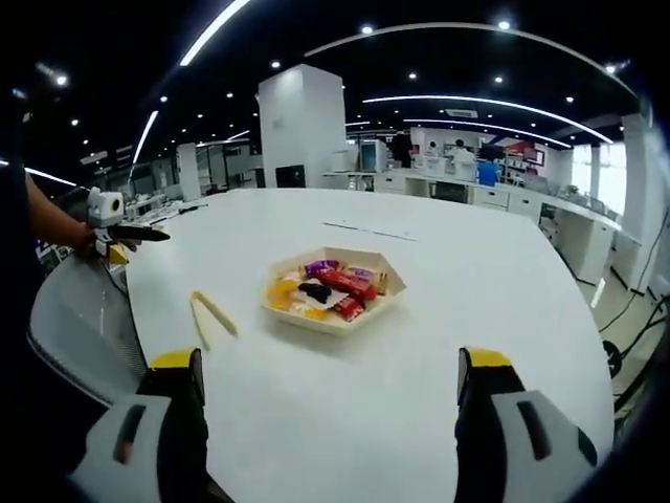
(1) What is the direct line distance between the spot at x=278, y=375 and the large white tabletop @ x=471, y=314? Reply in plain English.
Solution: My estimate is 26.6 cm.
(2) How much extra distance from the camera does the spot at x=514, y=262 have compared with the large white tabletop @ x=471, y=314? Reply in plain English.
Solution: The gap is 11.6 cm.
(3) How far is the spot at x=463, y=177 from where the picture was taken? Reply in plain English.
Solution: Close to 202.1 cm.
(4) Is the spot at x=278, y=375 nearer the camera than the spot at x=395, y=86 is?
Solution: Yes
(5) Is it the spot at x=358, y=413 or the spot at x=180, y=135 that's farther from the camera? Reply in plain English.
Solution: The spot at x=180, y=135 is the farther one.
